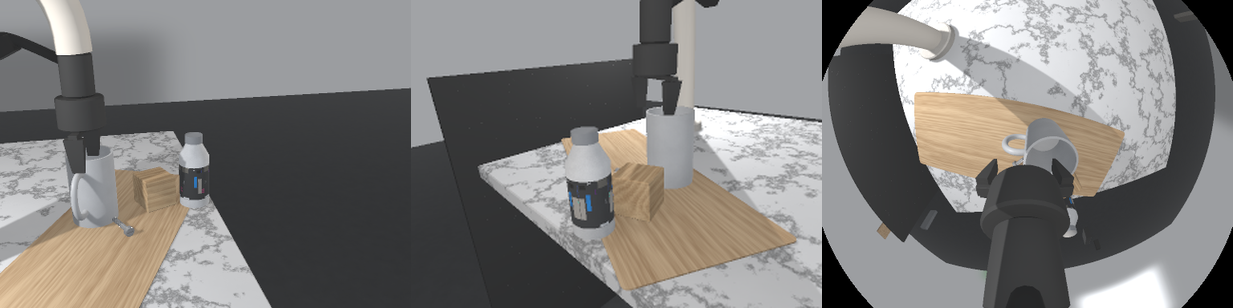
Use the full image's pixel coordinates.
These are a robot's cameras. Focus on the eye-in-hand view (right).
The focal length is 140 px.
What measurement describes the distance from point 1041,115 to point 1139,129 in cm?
26.2

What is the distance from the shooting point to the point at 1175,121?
1034mm

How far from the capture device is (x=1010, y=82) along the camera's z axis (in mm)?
230

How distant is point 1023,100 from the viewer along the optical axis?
0.245 metres

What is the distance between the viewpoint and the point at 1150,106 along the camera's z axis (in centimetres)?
23.0

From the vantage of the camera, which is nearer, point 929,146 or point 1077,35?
point 1077,35

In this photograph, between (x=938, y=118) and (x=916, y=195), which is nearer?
(x=938, y=118)

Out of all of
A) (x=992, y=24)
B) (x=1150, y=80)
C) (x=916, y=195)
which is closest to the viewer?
(x=992, y=24)

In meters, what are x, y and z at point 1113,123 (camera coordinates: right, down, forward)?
(0.192, -0.070, 0.258)

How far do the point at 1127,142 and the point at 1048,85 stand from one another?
0.783 feet

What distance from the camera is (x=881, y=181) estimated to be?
0.894ft

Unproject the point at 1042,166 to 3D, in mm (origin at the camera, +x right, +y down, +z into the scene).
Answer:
(27, 21, 229)

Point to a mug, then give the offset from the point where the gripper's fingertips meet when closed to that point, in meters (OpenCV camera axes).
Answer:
(1044, 147), offset (0.040, -0.028, 0.102)

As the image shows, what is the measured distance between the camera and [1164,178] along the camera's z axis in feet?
4.788

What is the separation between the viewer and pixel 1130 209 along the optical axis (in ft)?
5.702

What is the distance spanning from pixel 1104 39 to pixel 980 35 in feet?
0.831

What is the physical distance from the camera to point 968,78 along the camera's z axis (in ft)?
0.736

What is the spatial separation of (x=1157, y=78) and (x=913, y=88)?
0.619 meters
